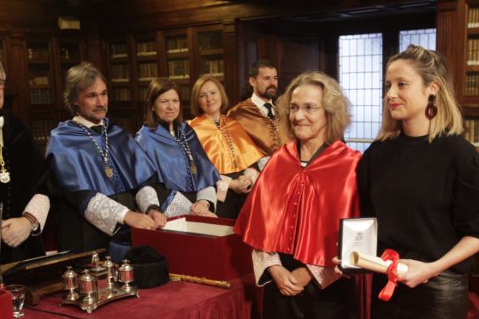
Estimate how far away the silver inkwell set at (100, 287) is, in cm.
235.7
